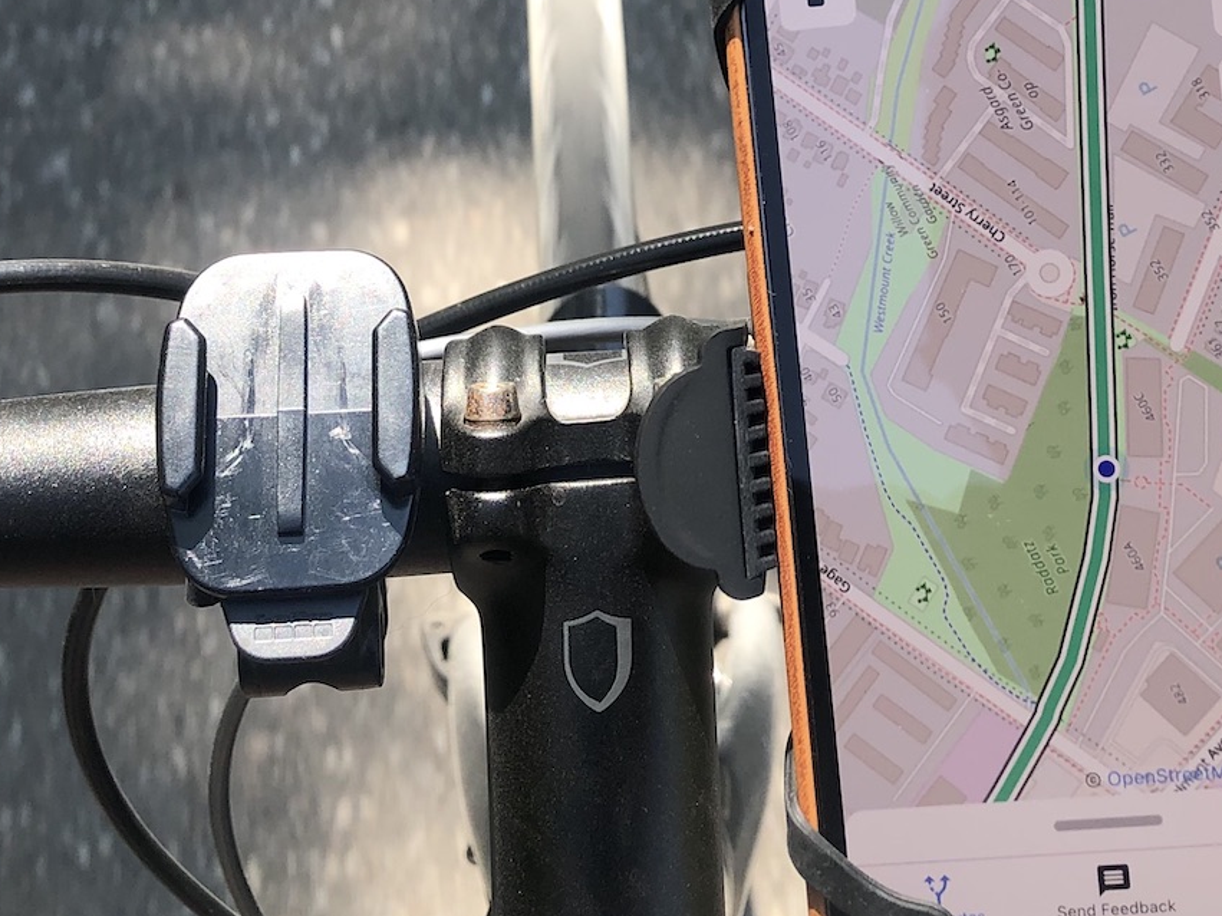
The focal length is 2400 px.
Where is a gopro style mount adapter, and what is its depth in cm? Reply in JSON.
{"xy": [293, 460], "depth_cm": 29.5}
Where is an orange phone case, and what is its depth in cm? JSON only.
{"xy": [773, 394], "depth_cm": 29.7}
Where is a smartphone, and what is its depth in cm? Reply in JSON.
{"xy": [1070, 408], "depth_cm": 30.1}
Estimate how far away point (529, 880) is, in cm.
31.2
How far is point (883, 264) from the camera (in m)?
0.305
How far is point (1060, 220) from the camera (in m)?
0.301
